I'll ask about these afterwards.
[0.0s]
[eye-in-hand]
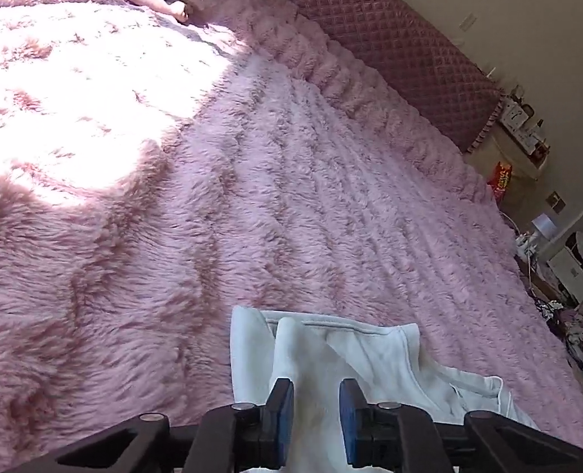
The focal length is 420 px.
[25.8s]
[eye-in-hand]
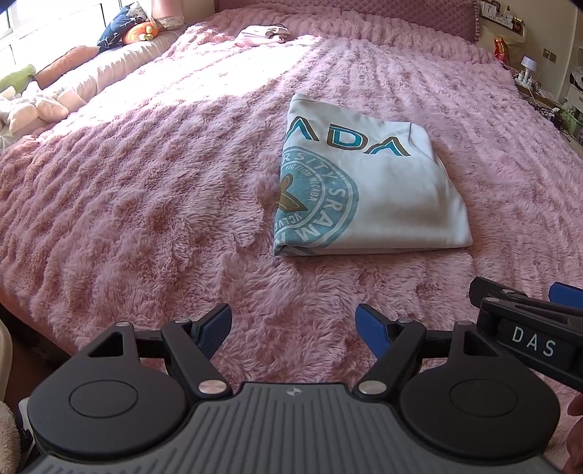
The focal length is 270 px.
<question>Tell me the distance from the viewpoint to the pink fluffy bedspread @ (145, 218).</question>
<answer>33.5 cm</answer>
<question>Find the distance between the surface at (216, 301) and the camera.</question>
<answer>27.1 cm</answer>
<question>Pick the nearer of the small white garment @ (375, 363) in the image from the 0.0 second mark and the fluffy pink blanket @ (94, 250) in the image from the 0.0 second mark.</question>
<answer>the fluffy pink blanket</answer>
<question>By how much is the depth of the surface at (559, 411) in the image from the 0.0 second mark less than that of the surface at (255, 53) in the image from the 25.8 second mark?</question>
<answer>38.9 cm</answer>
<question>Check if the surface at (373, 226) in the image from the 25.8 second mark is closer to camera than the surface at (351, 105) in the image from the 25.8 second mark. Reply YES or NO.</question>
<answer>YES</answer>
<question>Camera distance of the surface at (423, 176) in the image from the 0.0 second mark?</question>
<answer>144.0 cm</answer>
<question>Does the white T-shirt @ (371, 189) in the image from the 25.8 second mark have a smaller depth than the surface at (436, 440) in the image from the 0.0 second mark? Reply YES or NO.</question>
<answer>NO</answer>
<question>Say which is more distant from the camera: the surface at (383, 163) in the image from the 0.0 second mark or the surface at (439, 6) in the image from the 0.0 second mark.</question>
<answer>the surface at (439, 6) in the image from the 0.0 second mark</answer>
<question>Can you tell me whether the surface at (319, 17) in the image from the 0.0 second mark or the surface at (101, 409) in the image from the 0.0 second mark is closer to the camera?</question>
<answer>the surface at (101, 409) in the image from the 0.0 second mark</answer>
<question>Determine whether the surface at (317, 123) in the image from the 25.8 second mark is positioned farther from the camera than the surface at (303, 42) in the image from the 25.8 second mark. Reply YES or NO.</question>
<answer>NO</answer>
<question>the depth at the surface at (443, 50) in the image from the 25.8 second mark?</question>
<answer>114.5 cm</answer>
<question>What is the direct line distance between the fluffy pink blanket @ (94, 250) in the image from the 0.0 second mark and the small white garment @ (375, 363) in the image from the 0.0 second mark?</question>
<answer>24.4 cm</answer>
